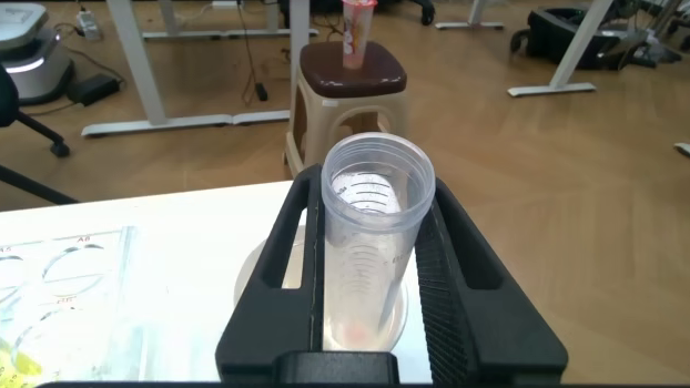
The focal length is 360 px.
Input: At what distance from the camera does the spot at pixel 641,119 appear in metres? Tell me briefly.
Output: The camera is 1.90 meters from the spot at pixel 641,119.
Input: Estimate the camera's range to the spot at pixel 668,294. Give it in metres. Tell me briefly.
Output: Estimated at 1.15 meters.
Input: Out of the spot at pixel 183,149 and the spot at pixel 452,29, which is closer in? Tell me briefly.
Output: The nearer one is the spot at pixel 183,149.
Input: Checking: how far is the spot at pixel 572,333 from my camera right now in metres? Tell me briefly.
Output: I'd estimate 1.03 meters.
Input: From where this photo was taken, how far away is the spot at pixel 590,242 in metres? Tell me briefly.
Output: Estimated at 1.27 meters.
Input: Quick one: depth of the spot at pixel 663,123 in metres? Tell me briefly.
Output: Estimated at 1.88 meters.
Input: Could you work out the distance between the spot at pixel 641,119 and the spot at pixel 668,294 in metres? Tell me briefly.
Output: It comes to 1.17 meters.
